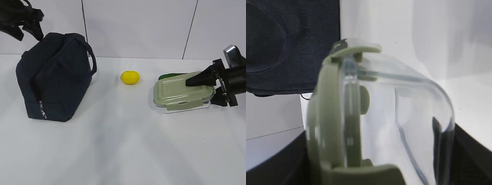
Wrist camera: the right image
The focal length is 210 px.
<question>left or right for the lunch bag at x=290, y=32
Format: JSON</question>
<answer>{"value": "left"}</answer>
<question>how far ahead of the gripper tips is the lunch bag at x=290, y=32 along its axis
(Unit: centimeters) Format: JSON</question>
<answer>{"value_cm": 29.8}</answer>
